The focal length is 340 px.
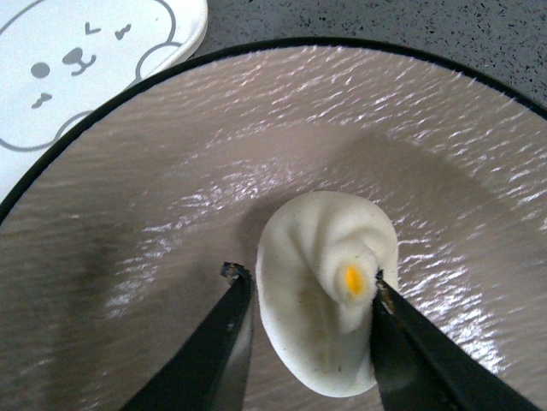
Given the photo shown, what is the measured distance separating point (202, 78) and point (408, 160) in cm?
8.2

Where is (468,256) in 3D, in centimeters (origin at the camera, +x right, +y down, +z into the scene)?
(7.1, 1.6, 12.2)

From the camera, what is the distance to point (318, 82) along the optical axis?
125 mm

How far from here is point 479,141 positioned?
0.122 m

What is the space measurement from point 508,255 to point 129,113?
14.1cm

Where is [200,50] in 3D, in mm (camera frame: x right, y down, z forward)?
(-39, -86, 183)

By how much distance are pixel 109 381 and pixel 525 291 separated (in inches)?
5.57

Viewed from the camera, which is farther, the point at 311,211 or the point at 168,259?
the point at 168,259

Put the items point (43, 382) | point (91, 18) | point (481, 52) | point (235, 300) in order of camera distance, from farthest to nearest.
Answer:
point (91, 18), point (481, 52), point (43, 382), point (235, 300)

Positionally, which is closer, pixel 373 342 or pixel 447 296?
pixel 373 342

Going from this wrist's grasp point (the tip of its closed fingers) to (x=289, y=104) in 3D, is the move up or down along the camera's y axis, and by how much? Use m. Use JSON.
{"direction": "up", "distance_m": 0.058}

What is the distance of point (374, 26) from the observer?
0.603ft

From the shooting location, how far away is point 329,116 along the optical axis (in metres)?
0.130

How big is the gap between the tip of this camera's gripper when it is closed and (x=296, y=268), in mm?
12

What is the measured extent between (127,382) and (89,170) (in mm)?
70

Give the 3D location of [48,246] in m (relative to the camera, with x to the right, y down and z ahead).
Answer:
(-0.071, 0.011, 0.107)

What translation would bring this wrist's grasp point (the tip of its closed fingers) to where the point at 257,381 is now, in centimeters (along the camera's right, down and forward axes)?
(-1.5, 3.6, 0.7)

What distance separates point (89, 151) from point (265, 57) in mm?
68

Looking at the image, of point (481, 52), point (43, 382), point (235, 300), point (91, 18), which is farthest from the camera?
point (91, 18)

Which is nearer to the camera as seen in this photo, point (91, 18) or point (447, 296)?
point (447, 296)

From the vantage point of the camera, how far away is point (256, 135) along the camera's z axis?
0.427 ft

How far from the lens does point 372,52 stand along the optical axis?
0.121 m

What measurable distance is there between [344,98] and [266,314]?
83 mm

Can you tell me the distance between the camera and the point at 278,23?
0.614ft

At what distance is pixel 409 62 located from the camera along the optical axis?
12.1 centimetres

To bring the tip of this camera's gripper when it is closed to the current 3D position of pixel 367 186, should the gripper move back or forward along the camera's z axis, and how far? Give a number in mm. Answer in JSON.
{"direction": "forward", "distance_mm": 29}

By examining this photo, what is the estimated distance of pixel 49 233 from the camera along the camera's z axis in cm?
10.7
